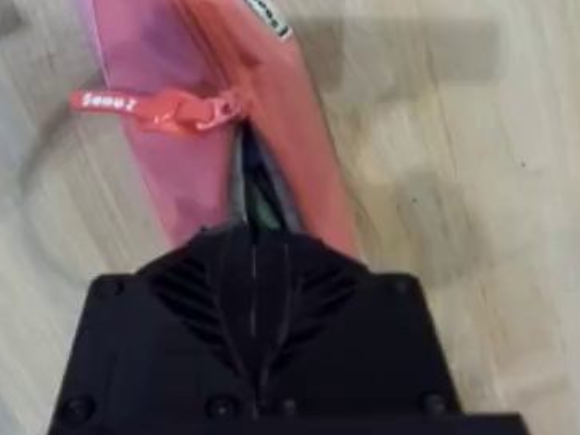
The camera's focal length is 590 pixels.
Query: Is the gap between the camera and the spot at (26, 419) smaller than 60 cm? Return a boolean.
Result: True
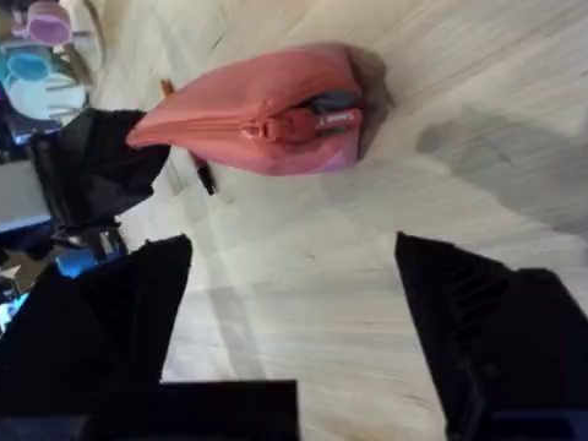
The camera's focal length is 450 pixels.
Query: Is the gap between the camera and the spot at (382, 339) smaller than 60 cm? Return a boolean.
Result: True
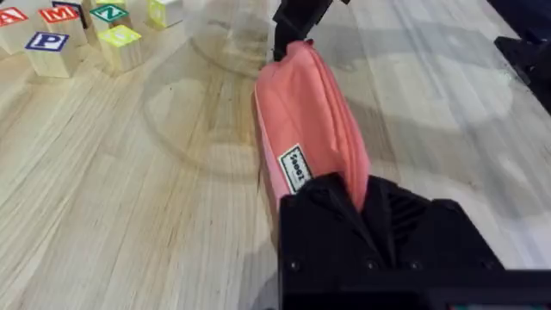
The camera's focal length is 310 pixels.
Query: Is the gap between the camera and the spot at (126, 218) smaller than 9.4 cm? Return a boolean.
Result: False
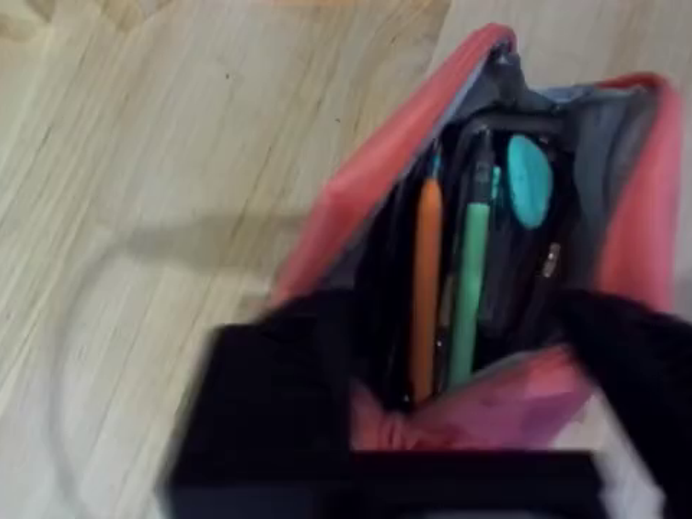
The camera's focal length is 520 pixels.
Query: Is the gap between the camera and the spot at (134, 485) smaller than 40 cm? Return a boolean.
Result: True
